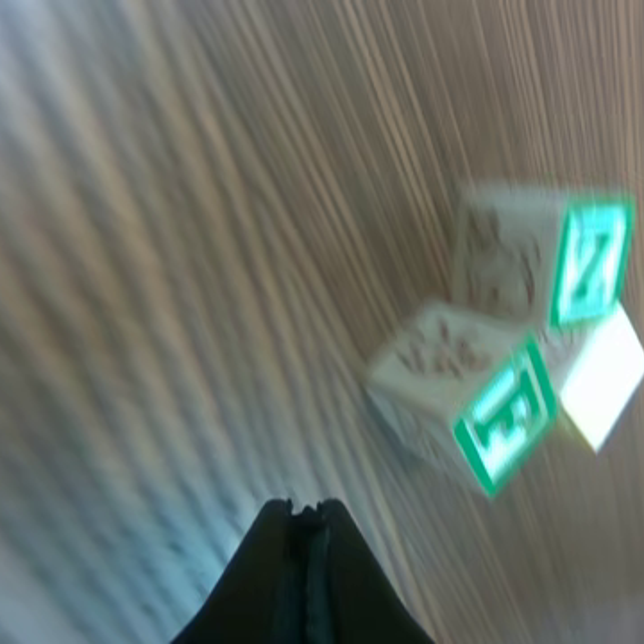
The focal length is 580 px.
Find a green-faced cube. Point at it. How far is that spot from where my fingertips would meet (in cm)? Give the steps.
Where the fingertips would meet: at (304, 529), depth ~ 9.5 cm
Green-faced cube: at (458, 383), depth ~ 12.7 cm
Forward = object depth - fingertip depth = 12.7 - 9.5 = 3.2 cm
Right of the fingertips ~ 3.3 cm
Down from the fingertips ~ -2.1 cm
Distance = sqrt(forward**2 + right**2 + down**2) = sqrt(3.2**2 + 3.3**2 + (-2.1)**2) = 5.1 cm
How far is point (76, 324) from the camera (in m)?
0.10
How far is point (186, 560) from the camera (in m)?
0.13
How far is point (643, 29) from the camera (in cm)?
17.5
